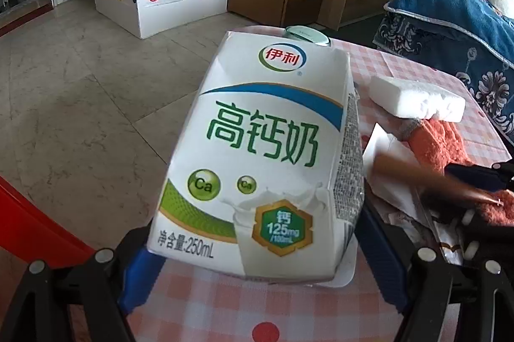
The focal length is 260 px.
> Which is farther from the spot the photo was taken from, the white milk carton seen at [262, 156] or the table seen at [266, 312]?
Looking at the white milk carton seen at [262, 156] and the table seen at [266, 312], the one further back is the table.
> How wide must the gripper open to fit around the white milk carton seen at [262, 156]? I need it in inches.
To fit around the white milk carton seen at [262, 156], the fingers should spread 2.9 inches.
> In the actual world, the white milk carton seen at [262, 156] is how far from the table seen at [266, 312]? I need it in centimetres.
distance from the white milk carton seen at [262, 156] to the table seen at [266, 312] is roughly 9.6 centimetres
